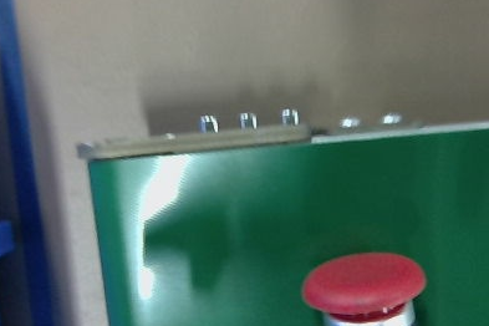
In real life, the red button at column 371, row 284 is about 4cm long.
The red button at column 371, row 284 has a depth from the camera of 20cm.
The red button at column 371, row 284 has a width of 2cm.
